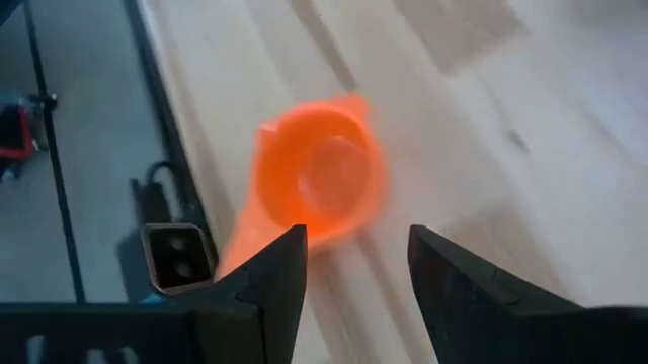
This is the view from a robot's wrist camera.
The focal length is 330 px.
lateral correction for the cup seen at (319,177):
left
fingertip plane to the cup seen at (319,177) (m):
0.089
